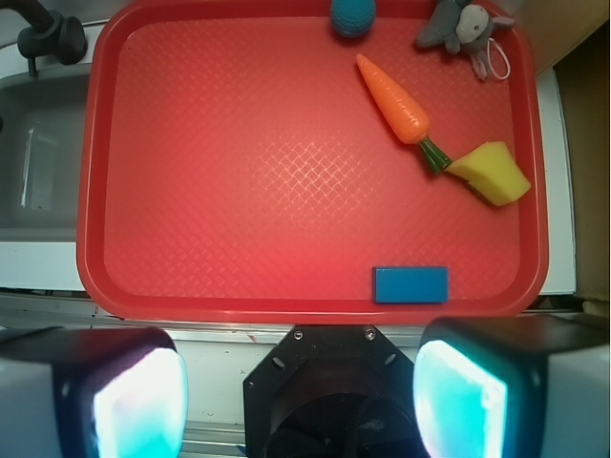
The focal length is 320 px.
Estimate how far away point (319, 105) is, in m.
0.29
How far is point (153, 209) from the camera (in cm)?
28.9
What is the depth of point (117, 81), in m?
0.30
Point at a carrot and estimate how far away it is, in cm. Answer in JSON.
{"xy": [408, 119], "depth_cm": 26.1}
